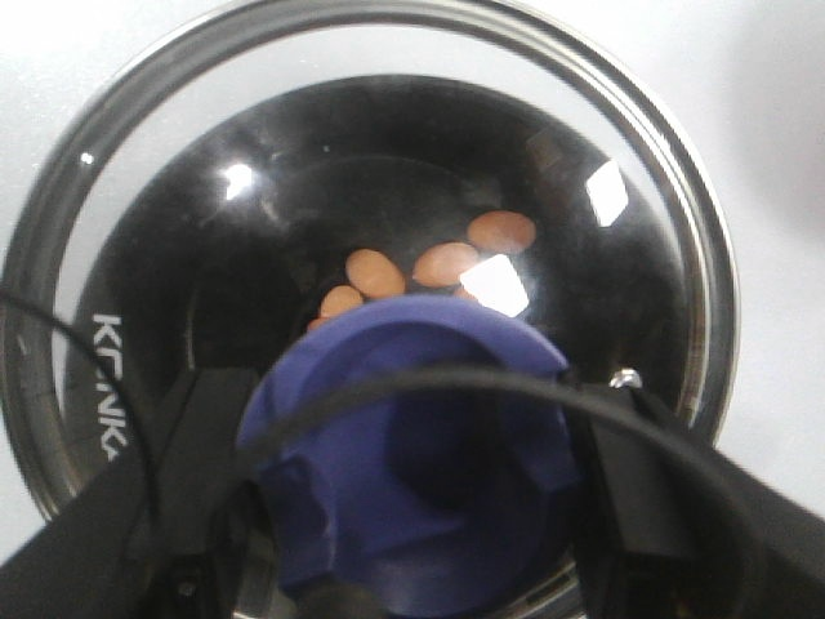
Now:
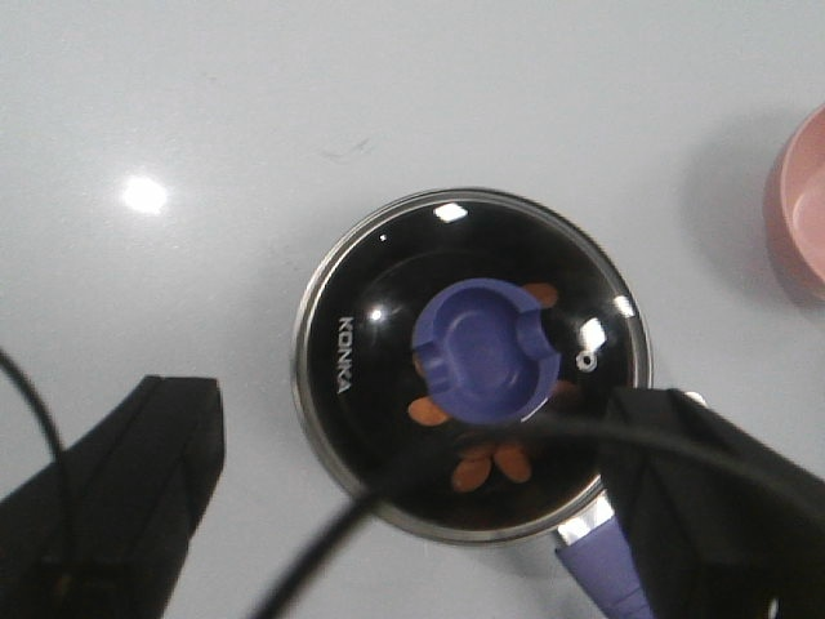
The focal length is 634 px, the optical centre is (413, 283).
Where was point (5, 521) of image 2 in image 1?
on the gripper
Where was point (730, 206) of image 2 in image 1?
[792, 89]
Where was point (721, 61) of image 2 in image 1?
out of view
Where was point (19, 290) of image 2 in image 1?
out of view
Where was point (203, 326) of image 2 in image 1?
out of view
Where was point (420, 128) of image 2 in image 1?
out of view
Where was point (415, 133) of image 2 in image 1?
out of view
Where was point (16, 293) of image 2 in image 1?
out of view
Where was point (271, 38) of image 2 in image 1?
out of view
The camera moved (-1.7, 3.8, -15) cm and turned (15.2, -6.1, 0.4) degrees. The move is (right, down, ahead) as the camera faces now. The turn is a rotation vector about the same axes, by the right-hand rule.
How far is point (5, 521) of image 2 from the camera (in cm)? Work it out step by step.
Same point in image 1: it moves with the camera, so can't triangulate
Depth ≈ 9.1 cm
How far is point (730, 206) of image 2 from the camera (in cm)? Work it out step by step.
Same point in image 1: (792, 89)
Lens distortion: small
With the camera's turn undone = (792, 89) rotated by (-15.2, 6.1, -0.4) degrees = (869, 253)
Disparity in x = 869 - 730 = 139 px
Pixels from centre = 869 - 413 = 456 px
Depth = (focal length × move right - pixels from centre × move ahead) / disparity = (634 × (-1.7) - 456 × (-15)) / 139 = (-1077.8 - (-6840)) / 139 = 5762.2 / 139 = 41.5 cm
